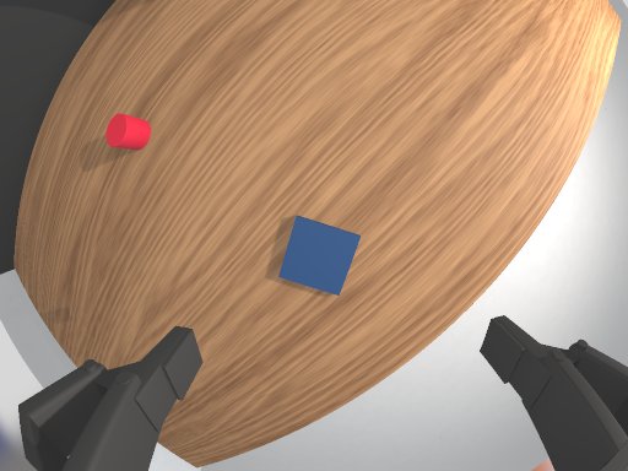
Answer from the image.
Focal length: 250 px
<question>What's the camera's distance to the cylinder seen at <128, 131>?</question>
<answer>Around 20.4 cm.</answer>
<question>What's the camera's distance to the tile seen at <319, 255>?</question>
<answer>Around 25.2 cm.</answer>
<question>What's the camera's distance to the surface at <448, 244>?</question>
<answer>Around 25.0 cm.</answer>
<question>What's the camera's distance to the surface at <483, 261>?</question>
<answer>Around 25.1 cm.</answer>
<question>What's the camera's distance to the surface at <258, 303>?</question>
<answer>Around 27.7 cm.</answer>
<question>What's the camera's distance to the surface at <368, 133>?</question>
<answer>Around 23.3 cm.</answer>
